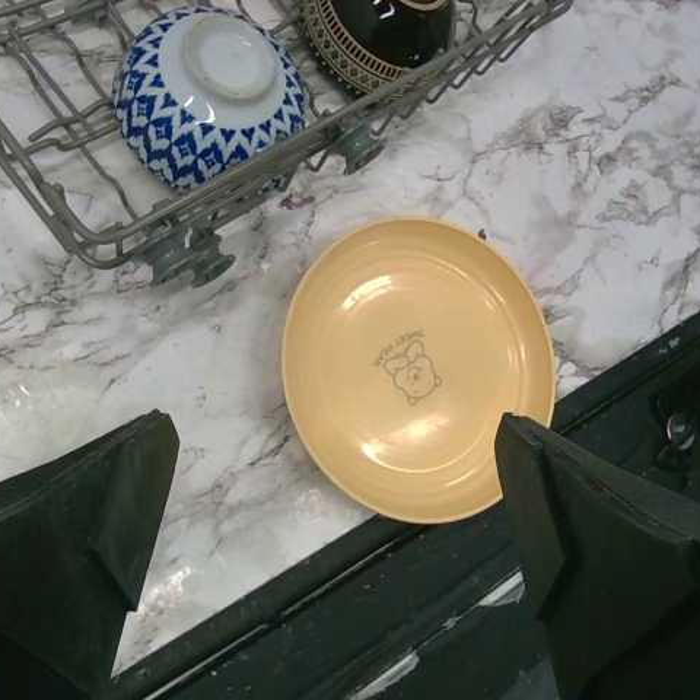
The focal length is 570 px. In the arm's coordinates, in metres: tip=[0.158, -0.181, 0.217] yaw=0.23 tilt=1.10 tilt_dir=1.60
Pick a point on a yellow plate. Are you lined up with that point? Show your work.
Yellow plate: at (417, 368)
Spot straight below the gripper: (219, 451)
Offset right in the image ≈ 0.133 m
Offset up in the image ≈ 0.057 m
Image right, in the arm's axes = (cos(yaw), sin(yaw)) = (cos(0.23), sin(0.23)) = (0.974, 0.228)
Image up, in the arm's axes = (-sin(yaw), cos(yaw)) = (-0.228, 0.974)
Move = offset right × image right + offset up × image up = 0.133 × (0.974, 0.228) + 0.057 × (-0.228, 0.974) = (0.117, 0.086) m
New position = tip + move = (0.158, -0.181) + (0.117, 0.086) = (0.275, -0.095) m
Length of the move = √(0.117² + 0.086²) = 0.145 m
Lined up (within 0.02 m)? 0.145 ≥ 0.02, so no
